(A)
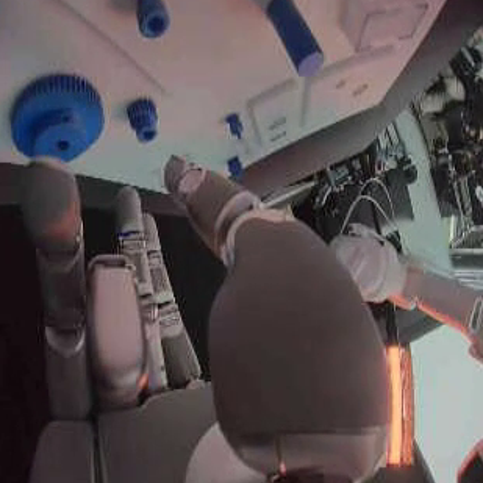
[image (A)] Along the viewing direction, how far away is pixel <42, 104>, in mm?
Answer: 73 millimetres
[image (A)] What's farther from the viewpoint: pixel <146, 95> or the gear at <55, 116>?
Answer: pixel <146, 95>
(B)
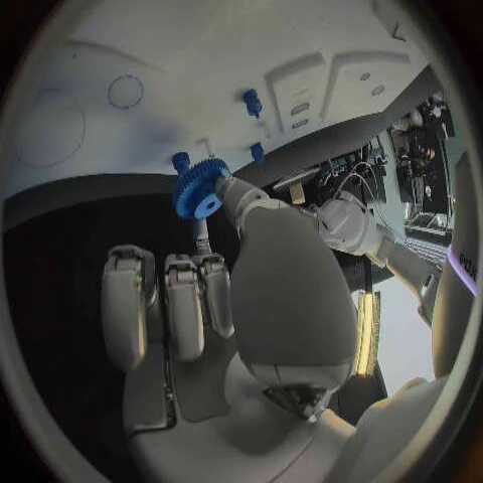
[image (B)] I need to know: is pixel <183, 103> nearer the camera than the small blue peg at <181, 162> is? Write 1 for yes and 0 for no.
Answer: 1
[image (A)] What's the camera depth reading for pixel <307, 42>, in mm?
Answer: 91 millimetres
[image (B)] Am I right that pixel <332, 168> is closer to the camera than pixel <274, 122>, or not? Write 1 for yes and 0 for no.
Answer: 0
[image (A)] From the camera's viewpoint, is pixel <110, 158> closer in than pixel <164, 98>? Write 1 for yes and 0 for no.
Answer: 0
